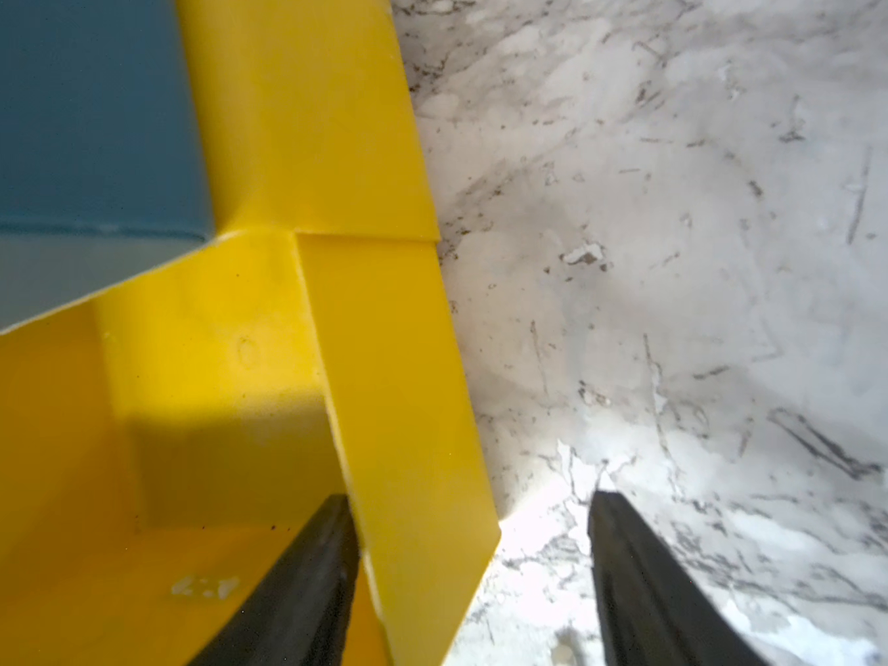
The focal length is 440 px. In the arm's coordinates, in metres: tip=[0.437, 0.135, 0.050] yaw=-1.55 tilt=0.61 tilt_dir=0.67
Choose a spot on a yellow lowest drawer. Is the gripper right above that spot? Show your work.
Yellow lowest drawer: at (147, 431)
Going straight down, the gripper lands at: (519, 453)
Gap right in the picture ~ -0.172 m
Gap up in the picture ~ -0.017 m, ignoring height (the point only appears above the landing spot because of the viewpoint)
Picture right, in the arm's axes = (cos(yaw), sin(yaw)) = (cos(-1.55), sin(-1.55)) = (0.021, -1.000)
Picture up, in the arm's axes = (-sin(yaw), cos(yaw)) = (1.000, 0.021)
Move = gap right * picture right + gap up * picture up = -0.172 * (0.021, -1.000) + (-0.017) * (1.000, 0.021) = (-0.021, 0.172) m
New position = tip + move = (0.437, 0.135) + (-0.021, 0.172) = (0.416, 0.307) m
Length of the move = sqrt((-0.021)**2 + 0.172**2) = 0.173 m
Lined up (within 0.02 m)? 0.173 >= 0.02, so no
